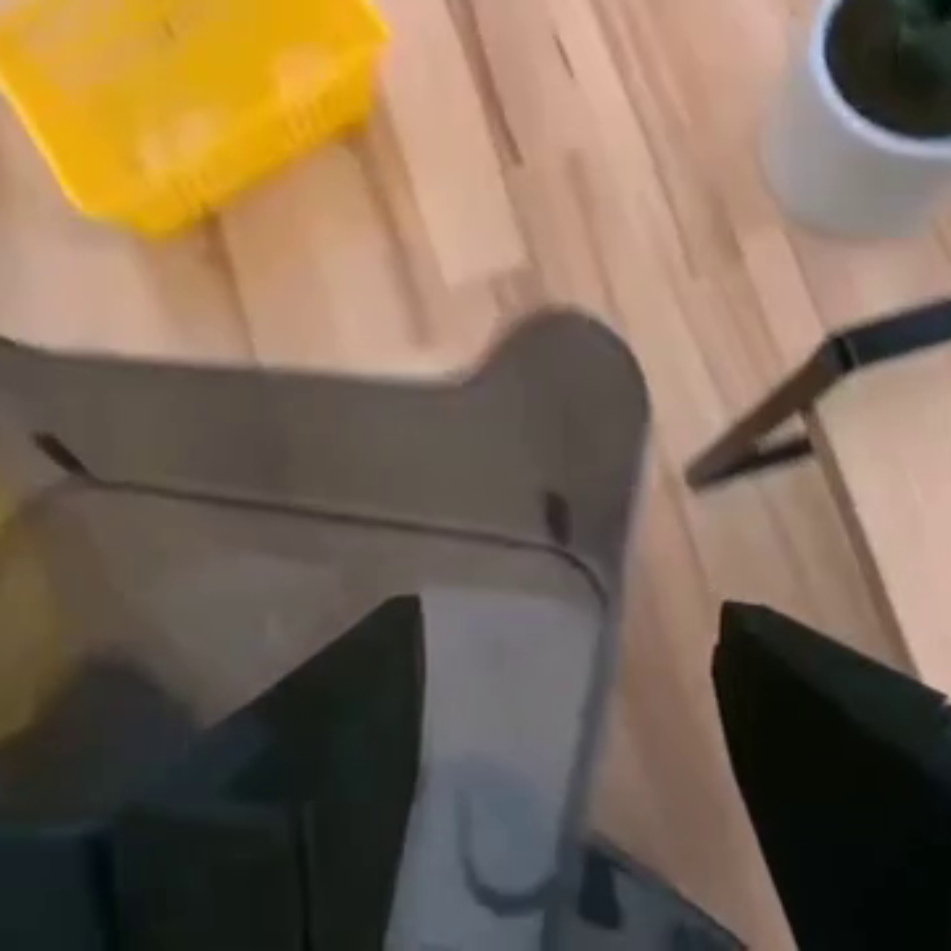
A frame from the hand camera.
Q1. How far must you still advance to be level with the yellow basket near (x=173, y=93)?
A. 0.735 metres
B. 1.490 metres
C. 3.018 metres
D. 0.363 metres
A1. D

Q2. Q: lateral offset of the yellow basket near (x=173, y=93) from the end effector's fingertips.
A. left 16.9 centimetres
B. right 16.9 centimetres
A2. A

